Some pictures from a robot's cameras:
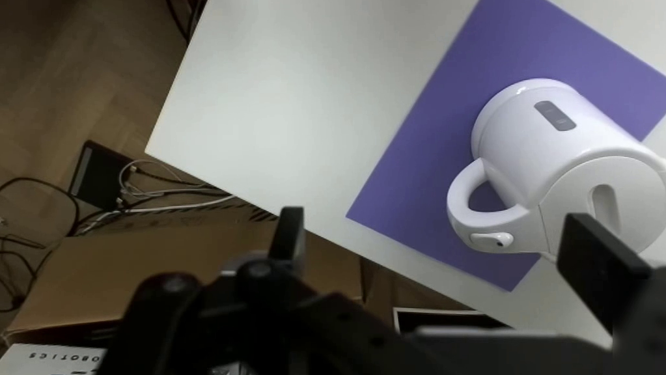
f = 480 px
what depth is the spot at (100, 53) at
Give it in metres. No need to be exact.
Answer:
1.25
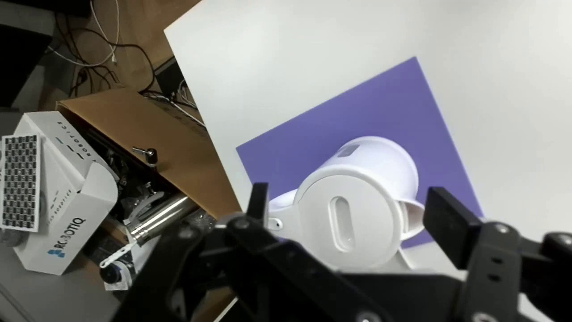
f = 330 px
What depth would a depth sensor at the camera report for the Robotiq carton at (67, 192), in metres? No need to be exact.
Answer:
0.97
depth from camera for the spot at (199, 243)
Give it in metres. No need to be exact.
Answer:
0.11
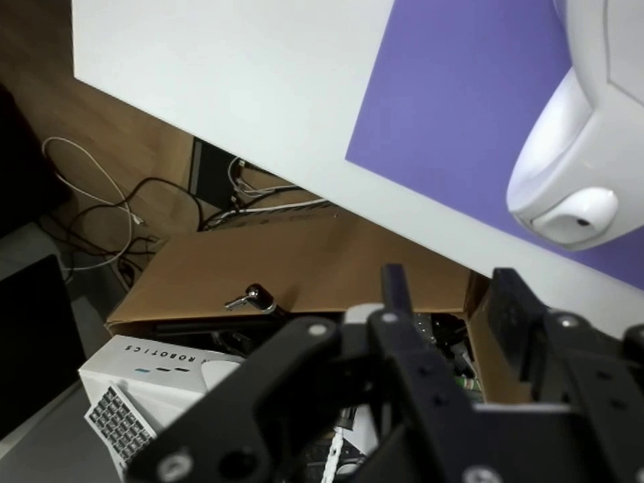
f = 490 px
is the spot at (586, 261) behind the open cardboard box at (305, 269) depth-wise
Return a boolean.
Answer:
False
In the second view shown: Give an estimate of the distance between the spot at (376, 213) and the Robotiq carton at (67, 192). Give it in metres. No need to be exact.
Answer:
0.98
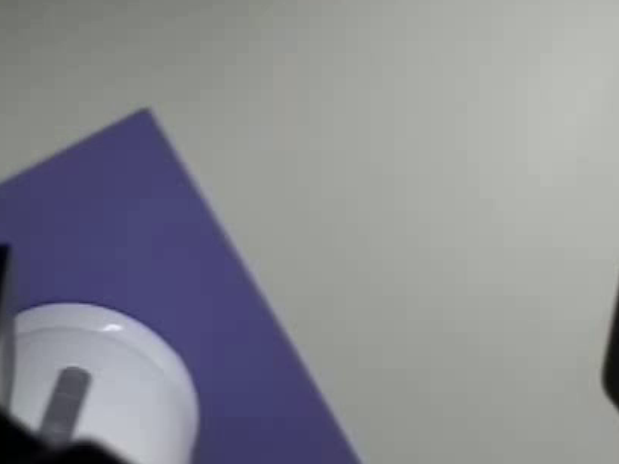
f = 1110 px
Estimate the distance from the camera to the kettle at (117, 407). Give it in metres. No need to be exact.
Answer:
0.54
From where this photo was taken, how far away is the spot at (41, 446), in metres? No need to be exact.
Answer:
0.10
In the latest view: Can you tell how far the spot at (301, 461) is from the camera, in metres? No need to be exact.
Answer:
0.65
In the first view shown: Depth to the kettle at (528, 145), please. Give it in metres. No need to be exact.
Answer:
0.43
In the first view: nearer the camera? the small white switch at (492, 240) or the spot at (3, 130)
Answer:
small white switch at (492, 240)
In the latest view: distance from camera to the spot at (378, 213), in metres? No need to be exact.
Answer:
0.60
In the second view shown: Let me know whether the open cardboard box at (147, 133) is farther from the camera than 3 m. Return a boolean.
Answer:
False
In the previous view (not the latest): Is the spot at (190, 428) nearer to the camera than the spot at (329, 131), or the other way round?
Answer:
spot at (190, 428)
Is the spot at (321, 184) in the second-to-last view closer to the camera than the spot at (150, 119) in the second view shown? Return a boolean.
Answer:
True
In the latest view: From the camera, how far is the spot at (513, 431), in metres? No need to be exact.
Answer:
0.65
